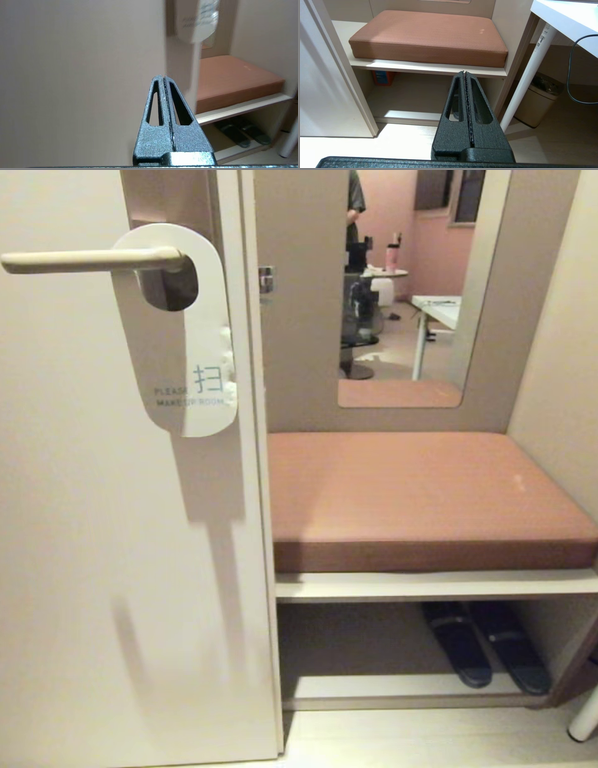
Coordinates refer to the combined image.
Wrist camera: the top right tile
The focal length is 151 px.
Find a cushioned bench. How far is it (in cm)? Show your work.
Location: (427, 37)
Opposite edges: (355, 32), (503, 43)
Apparent size = √((503 − 355)² + (43 − 32)²) = 148 px
True size ≈ 66.0 cm
Distance = focal length × true size ÷ apparent size = 151 × 66.0 ÷ 148 = 67.3 cm
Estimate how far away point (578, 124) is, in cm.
99.0
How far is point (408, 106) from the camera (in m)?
0.94
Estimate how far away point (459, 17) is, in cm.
90.7
